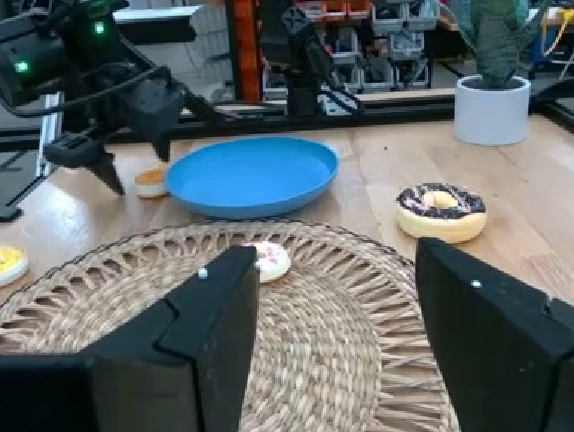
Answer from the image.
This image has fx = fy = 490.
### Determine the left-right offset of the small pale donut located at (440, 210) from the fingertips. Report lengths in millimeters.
My estimate is 117 millimeters right.

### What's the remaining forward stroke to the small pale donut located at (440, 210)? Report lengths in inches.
Estimated 11.6 inches.

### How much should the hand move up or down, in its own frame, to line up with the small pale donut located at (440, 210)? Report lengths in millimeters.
It's 121 millimeters down in the gripper's frame.

